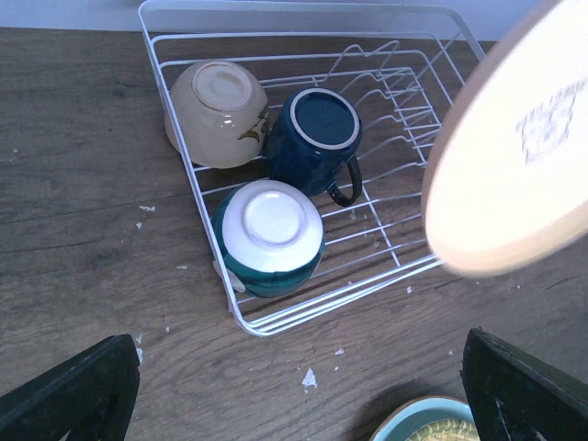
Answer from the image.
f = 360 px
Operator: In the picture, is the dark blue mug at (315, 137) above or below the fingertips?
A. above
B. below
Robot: A
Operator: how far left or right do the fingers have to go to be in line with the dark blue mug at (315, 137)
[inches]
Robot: 0.6 in right
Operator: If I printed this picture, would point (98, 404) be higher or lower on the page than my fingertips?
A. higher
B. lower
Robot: B
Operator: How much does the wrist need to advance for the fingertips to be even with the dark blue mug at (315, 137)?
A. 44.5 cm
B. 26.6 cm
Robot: B
